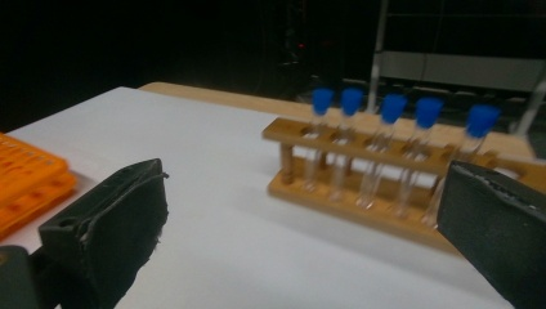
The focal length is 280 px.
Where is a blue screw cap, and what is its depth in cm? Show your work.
Position in the image: (429, 104)
Opposite edges: (420, 126), (432, 97)
Size in pixels = √((432 - 420)² + (126 - 97)²) = 31 px
Real size ≈ 2.4 cm
Depth = focal length × real size / size in pixels = 280 × 2.4 / 31 = 21.7 cm
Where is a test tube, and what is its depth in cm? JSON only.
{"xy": [394, 101], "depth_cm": 21.7}
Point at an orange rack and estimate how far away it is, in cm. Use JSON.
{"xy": [36, 179], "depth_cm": 30.2}
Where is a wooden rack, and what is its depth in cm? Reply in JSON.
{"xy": [285, 131], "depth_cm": 26.9}
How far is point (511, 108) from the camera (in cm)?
171.5
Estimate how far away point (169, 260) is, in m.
0.259
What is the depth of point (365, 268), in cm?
23.8
